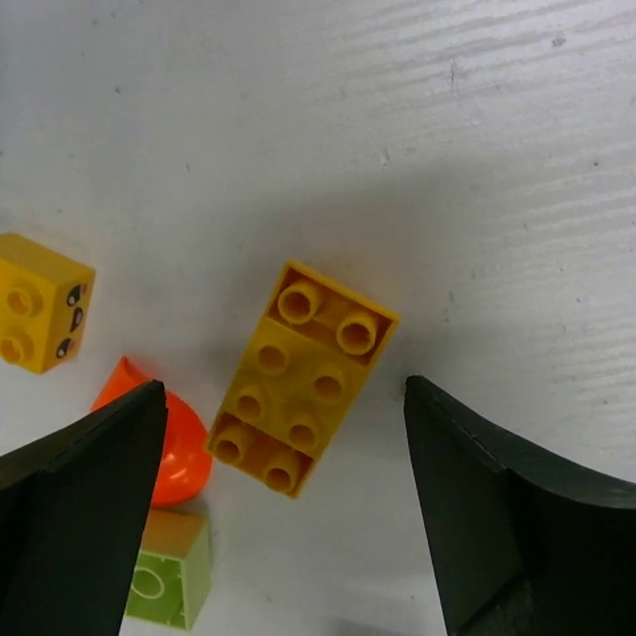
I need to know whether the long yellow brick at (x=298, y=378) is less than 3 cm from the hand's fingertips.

yep

